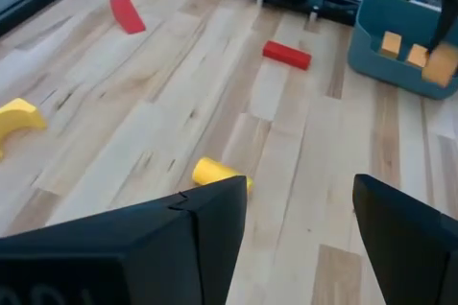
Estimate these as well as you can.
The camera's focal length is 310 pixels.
To shrink the gap between the yellow block at 16,116 and the yellow cylinder at 211,172, which way in the picture should the yellow block at 16,116 be slid, right or left?
a. left
b. right
b.
A vertical line sweeps across the photo from right to left. Which does it reach last, the yellow block at 16,116 or the red bar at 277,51?
a. the yellow block
b. the red bar
a.
